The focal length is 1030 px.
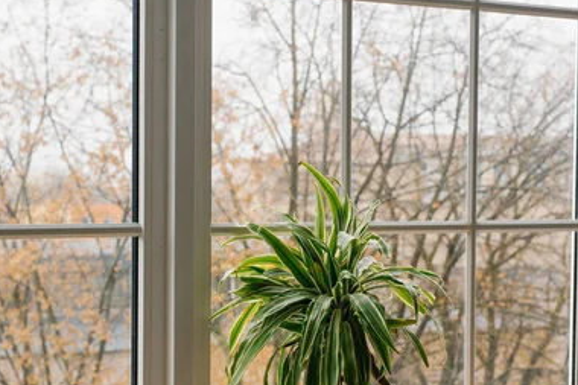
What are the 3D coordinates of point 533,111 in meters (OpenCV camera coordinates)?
(0.59, -0.19, 2.51)

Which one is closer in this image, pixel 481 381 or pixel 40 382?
pixel 40 382

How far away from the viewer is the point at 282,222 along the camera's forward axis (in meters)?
2.21

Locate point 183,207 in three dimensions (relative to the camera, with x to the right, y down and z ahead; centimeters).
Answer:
(-21, 3, 207)

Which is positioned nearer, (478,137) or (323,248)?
(323,248)

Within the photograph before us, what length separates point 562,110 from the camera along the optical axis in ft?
8.34

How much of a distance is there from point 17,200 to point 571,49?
139 centimetres

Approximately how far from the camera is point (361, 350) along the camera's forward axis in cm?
201

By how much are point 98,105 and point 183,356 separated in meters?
0.53

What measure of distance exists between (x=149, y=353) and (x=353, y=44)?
31.9 inches

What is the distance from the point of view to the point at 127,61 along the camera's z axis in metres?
2.09

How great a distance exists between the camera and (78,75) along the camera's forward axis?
2046 mm

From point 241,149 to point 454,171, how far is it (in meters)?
0.53

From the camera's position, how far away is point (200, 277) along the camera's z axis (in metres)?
2.11

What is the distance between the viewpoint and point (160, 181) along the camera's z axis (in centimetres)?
209

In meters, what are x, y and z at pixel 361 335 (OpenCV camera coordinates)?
(0.14, 0.28, 2.02)

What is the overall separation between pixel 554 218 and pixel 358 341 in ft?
2.50

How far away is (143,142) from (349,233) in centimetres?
45

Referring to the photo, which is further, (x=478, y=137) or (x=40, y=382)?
(x=478, y=137)

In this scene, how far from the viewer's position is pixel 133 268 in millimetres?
2087

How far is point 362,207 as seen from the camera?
2.30 meters
